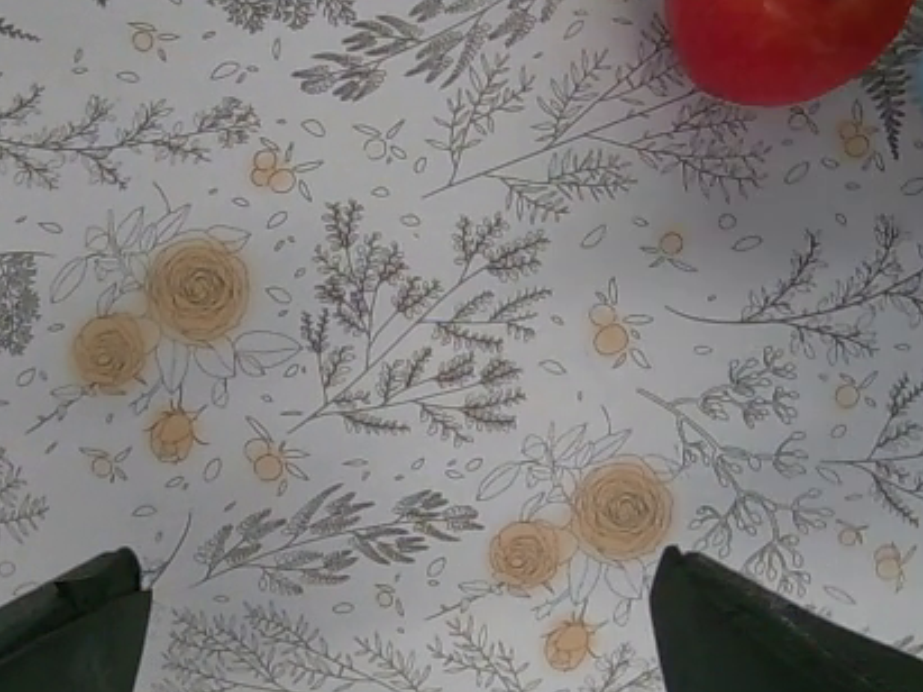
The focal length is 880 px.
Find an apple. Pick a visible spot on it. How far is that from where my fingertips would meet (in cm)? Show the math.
Where the fingertips would meet: pixel (399, 571), depth ≈ 14.9 cm
Apple: pixel (780, 5), depth ≈ 26.0 cm
Ahead = object depth - fingertip depth = 26.0 - 14.9 = 11.1 cm
Right of the fingertips ≈ 11.2 cm
Down from the fingertips ≈ -15.6 cm
Total distance = √(ahead² + right² + down²) = √(11.1² + 11.2² + (-15.6)²) = 22.2 cm
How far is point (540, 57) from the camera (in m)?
0.324
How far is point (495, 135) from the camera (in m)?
0.326
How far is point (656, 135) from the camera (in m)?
0.327
